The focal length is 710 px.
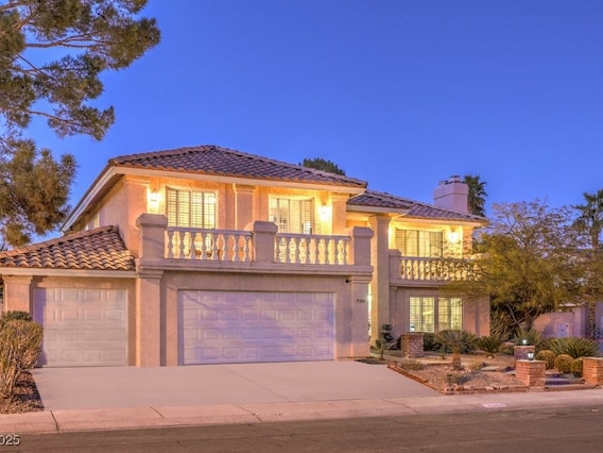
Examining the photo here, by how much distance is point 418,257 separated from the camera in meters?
26.5

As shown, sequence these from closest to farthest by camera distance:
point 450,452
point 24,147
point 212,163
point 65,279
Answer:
point 450,452
point 24,147
point 65,279
point 212,163

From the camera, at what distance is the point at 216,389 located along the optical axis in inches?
625

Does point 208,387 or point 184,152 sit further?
point 184,152

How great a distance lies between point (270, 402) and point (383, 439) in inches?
155

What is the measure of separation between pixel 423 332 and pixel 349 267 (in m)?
6.57

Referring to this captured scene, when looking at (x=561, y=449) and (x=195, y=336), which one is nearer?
(x=561, y=449)

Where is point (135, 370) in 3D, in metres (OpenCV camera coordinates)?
(-4.22, 3.65, 18.14)

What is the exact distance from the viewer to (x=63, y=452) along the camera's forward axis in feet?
32.2

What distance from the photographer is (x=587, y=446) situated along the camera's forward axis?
11.1 metres

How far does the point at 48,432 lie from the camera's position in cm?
1149

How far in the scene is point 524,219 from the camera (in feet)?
80.5

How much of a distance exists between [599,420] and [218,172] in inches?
488

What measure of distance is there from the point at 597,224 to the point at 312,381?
31.6 m

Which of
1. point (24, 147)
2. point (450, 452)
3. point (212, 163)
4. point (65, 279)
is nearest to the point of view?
point (450, 452)

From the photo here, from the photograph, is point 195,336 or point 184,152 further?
point 184,152

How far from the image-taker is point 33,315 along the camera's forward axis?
60.1ft

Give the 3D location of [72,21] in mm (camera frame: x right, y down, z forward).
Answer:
(-5044, -4505, 15743)

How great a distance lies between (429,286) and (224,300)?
31.2 feet

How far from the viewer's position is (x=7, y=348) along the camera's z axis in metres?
13.7

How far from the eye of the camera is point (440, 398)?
16.0 m

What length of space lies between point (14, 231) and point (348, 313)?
31.9 feet

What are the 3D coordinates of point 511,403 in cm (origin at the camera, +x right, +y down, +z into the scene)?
(462, 389, 1575)
